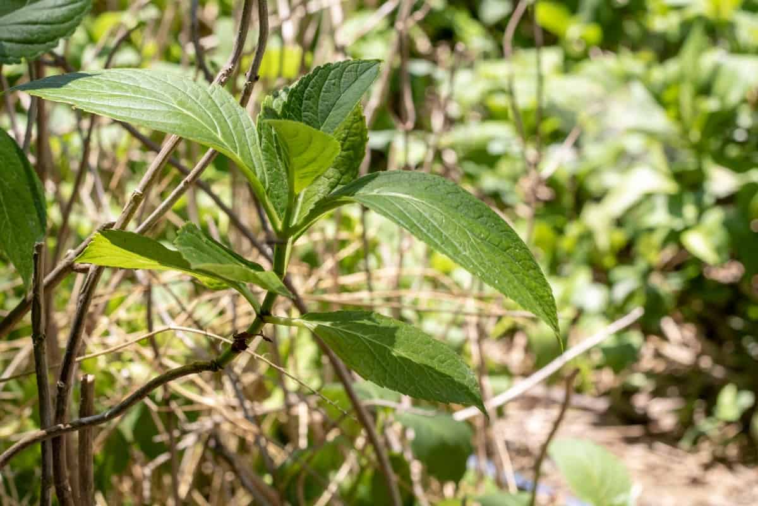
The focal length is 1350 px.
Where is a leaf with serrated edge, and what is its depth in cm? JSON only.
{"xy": [163, 109], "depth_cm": 56.0}
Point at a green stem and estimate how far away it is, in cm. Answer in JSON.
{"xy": [264, 305], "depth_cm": 57.2}
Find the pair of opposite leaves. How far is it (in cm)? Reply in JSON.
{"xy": [306, 167], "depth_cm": 57.4}
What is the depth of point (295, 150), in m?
0.562
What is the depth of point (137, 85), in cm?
57.0
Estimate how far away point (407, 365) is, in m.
0.573
